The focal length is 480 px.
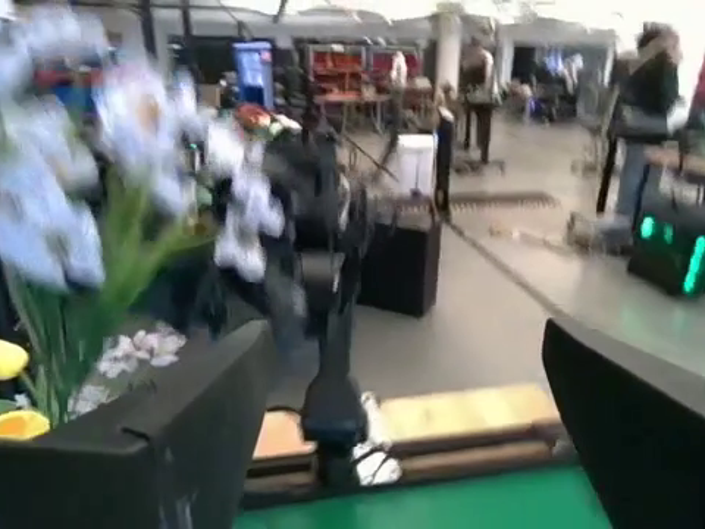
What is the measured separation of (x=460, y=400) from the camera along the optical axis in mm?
846

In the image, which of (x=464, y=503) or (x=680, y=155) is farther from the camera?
(x=680, y=155)

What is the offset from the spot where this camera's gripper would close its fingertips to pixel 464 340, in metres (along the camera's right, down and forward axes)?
(0.604, 0.396, 2.502)

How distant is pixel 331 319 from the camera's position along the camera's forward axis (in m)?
0.391

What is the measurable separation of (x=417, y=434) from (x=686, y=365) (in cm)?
227.8

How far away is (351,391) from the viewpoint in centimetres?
62.6

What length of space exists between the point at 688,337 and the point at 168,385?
3213 millimetres

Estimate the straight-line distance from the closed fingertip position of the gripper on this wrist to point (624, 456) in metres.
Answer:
0.048

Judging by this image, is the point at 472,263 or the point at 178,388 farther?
the point at 472,263

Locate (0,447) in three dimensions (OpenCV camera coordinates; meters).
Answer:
(-0.028, 0.015, 0.038)

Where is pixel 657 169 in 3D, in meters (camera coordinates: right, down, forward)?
(2.209, -0.686, 3.400)

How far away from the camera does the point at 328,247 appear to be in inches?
15.11

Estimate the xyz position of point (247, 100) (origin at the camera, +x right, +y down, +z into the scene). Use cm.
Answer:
(-69.1, -108.0, 314.2)

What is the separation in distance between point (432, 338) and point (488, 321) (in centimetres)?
40.5

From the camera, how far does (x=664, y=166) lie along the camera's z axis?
329.6 cm

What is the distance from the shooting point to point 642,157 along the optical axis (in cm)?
352.4

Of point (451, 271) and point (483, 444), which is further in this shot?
point (451, 271)

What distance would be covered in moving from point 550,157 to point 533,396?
17.003ft

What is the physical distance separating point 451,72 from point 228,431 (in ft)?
18.258

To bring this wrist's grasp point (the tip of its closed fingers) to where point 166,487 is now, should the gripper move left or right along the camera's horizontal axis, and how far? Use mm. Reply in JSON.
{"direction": "left", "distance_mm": 37}

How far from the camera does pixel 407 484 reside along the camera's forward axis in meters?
0.673

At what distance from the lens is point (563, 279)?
3314 millimetres

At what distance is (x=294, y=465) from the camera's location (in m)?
0.697

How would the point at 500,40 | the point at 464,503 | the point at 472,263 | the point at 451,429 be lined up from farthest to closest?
the point at 500,40, the point at 472,263, the point at 451,429, the point at 464,503

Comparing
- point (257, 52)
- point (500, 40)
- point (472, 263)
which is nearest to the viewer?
point (257, 52)

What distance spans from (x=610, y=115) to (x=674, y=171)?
0.620 m

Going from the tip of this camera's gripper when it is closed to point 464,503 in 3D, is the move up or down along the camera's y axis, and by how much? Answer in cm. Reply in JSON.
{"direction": "down", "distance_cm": 30.8}
